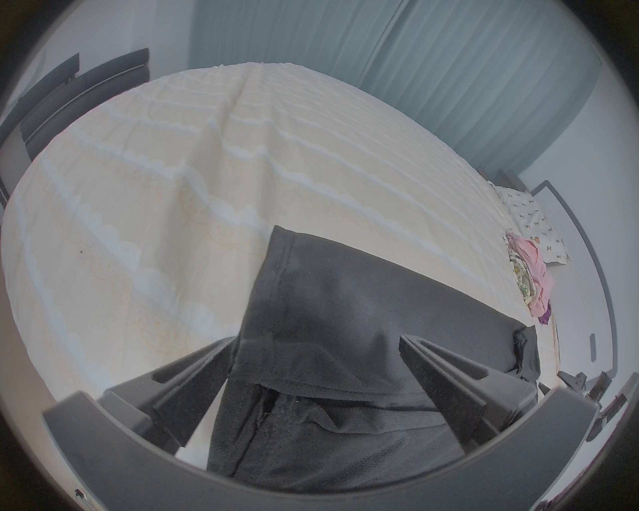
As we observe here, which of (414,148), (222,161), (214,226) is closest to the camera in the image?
(214,226)

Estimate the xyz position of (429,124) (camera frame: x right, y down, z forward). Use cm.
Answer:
(87.2, -103.4, 101.3)

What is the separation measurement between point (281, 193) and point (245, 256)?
6.9 cm

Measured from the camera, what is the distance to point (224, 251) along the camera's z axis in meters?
0.100

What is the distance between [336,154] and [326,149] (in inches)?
0.57

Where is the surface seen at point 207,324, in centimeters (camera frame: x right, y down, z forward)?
(-5.9, 3.7, 7.8)

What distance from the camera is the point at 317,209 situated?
150mm

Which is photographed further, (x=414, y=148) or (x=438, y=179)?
(x=414, y=148)

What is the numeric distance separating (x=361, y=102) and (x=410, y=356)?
778 millimetres

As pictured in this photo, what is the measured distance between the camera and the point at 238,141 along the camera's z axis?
0.513 feet

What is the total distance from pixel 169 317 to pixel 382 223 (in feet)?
0.631

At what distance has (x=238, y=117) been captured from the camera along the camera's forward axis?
18.3 cm

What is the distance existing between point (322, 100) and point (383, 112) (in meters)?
0.361

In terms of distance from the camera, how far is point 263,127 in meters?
0.187

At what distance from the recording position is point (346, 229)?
0.152 meters

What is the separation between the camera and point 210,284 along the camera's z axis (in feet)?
0.288

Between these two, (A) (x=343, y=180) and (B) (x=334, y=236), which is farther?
(A) (x=343, y=180)

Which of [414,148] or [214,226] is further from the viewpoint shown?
[414,148]

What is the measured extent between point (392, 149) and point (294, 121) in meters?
0.213

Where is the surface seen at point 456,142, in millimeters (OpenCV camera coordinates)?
(1134, -938, 1025)

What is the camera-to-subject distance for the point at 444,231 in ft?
0.740

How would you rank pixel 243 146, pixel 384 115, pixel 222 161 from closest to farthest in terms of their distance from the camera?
pixel 222 161 < pixel 243 146 < pixel 384 115

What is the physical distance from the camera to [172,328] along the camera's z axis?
2.81 inches
